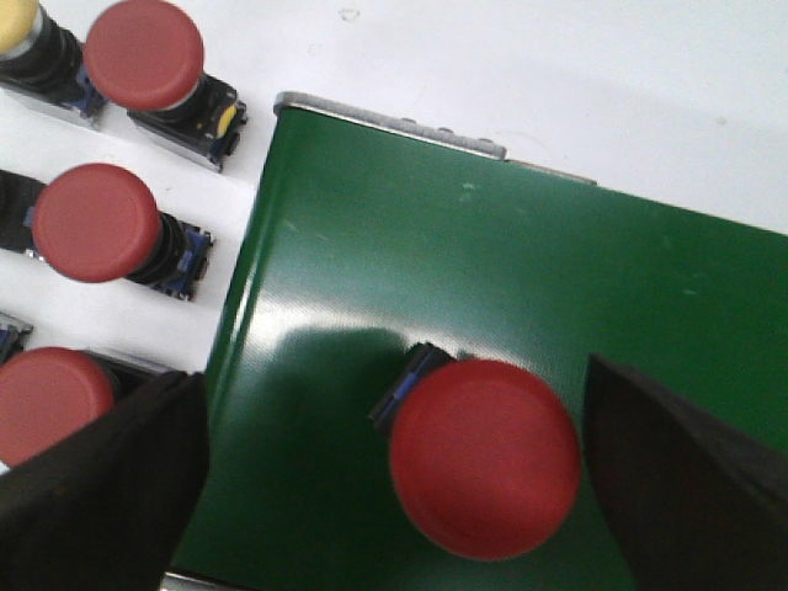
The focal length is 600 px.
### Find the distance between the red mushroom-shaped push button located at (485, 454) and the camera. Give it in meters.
~0.112 m

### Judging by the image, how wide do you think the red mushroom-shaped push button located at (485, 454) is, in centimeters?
~3.5 cm

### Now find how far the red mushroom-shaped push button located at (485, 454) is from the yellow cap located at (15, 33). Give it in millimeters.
~202 mm

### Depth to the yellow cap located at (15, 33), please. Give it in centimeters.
~20.1 cm

